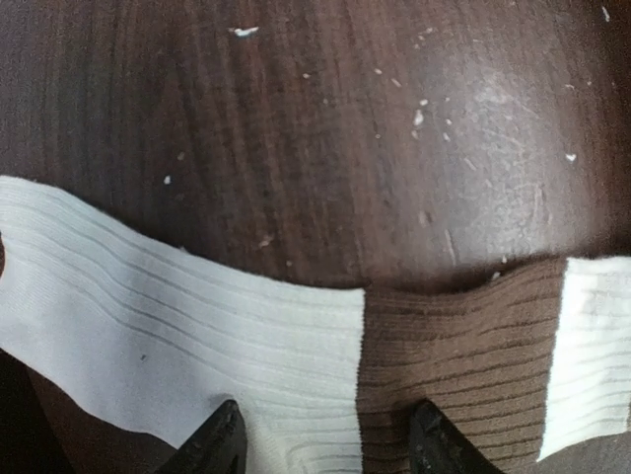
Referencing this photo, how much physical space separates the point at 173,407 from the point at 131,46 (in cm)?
12.2

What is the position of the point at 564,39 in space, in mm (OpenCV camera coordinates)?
(77, -67, 73)

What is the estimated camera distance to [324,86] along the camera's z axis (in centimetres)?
8.2

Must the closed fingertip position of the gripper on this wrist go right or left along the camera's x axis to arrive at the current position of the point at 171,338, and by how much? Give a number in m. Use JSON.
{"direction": "left", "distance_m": 0.048}

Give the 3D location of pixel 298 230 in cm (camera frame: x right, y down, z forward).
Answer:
(-0.7, -0.4, 8.8)

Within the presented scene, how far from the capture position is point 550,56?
0.244ft

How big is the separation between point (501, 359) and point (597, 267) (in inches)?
1.74

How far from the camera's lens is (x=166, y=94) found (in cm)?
8.5

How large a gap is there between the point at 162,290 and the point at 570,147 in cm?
13.2

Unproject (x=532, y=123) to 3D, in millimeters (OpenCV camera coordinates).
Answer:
(60, -36, 79)

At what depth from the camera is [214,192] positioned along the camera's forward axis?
0.290 feet

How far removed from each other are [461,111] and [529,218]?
3.6 cm

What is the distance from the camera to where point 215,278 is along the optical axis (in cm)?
9.0

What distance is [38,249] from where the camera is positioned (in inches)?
3.69

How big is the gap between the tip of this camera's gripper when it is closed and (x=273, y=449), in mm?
23

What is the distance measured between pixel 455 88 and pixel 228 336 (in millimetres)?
95

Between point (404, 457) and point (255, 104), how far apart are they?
11.8 cm

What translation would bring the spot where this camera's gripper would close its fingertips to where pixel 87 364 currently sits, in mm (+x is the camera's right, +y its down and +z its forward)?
(-90, -9, 5)

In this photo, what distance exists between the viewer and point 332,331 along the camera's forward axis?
0.291ft

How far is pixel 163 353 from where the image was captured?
0.309ft

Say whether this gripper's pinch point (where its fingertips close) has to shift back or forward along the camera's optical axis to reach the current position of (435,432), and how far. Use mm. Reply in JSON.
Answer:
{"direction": "back", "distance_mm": 19}

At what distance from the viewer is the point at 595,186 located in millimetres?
80
